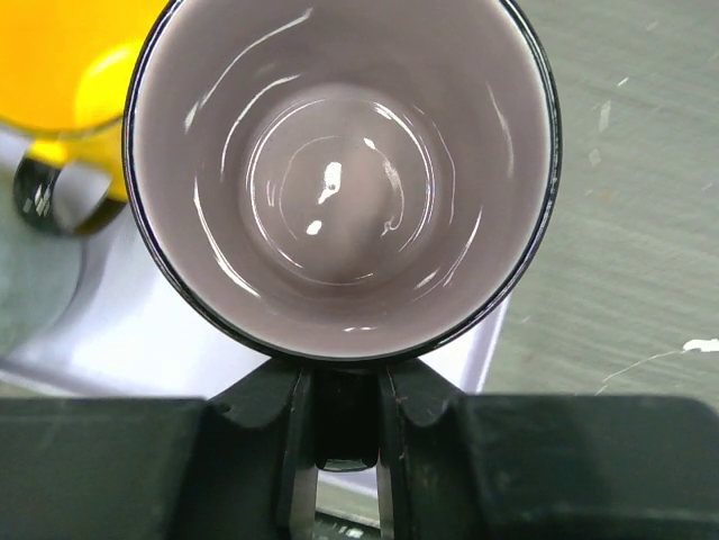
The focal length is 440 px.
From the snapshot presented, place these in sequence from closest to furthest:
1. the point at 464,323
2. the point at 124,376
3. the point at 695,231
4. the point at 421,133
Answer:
the point at 464,323, the point at 421,133, the point at 124,376, the point at 695,231

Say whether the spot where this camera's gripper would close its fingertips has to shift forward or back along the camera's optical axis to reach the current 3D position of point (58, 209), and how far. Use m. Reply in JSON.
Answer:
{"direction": "forward", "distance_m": 0.030}

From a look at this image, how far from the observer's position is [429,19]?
0.319 feet

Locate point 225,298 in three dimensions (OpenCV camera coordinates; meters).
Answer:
(-0.029, 0.005, 0.101)

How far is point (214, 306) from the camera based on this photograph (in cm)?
9.5

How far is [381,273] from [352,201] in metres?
0.023

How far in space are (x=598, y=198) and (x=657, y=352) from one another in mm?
97

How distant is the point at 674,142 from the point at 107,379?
35.6 cm

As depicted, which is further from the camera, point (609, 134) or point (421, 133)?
point (609, 134)

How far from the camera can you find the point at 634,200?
261 mm

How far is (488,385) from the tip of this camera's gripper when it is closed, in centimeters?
13.4

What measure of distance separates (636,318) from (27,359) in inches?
13.46

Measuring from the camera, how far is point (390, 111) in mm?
124

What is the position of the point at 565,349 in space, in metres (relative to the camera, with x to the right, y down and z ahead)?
(0.122, 0.043, 0.253)

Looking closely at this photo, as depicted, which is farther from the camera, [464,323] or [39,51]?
[39,51]

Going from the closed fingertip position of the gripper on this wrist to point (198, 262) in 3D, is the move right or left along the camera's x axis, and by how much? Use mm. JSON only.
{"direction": "left", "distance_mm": 34}

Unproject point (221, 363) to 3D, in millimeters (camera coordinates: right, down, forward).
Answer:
(-72, 48, 240)

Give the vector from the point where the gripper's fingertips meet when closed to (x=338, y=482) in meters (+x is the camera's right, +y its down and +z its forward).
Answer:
(-0.006, 0.094, 0.089)

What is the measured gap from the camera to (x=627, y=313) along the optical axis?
256 millimetres

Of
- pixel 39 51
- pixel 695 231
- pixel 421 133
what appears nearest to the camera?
pixel 421 133

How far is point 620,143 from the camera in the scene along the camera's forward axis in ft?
0.863

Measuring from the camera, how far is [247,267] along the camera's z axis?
0.398ft

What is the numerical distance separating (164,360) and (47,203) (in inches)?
3.99

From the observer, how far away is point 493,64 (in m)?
0.097

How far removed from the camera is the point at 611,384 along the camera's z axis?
0.829 ft

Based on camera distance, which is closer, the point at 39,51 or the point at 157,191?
the point at 157,191

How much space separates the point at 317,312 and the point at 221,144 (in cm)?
5.2
